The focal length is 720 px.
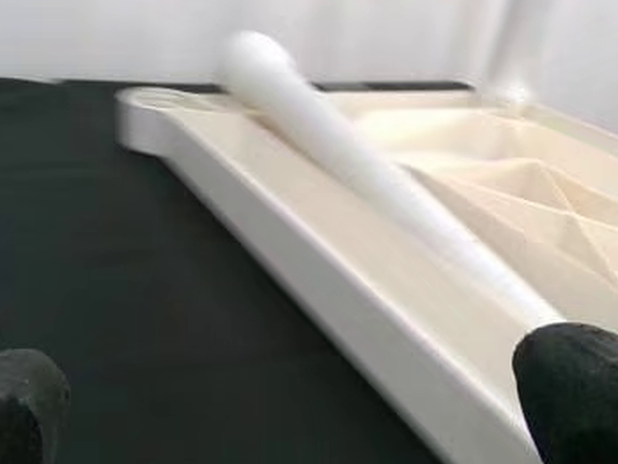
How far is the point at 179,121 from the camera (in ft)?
1.568

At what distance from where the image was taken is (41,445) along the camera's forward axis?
0.081m

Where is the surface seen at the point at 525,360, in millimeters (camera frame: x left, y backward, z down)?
(-29, -101, 18)

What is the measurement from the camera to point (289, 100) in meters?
0.469

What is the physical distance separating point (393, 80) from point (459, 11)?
0.101m

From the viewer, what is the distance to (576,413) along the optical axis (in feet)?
0.275

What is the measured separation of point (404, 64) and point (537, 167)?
0.401 metres

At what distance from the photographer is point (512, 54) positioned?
2.229 feet

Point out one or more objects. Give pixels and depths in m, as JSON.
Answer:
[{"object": "loose leg", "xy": [355, 167], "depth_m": 0.391}]

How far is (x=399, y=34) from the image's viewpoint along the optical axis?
808 millimetres

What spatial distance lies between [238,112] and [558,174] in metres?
0.207

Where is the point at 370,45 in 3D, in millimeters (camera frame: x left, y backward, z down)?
(-64, -799, -198)

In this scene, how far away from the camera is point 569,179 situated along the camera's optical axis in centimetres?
45.2

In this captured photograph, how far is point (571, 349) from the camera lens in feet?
0.301
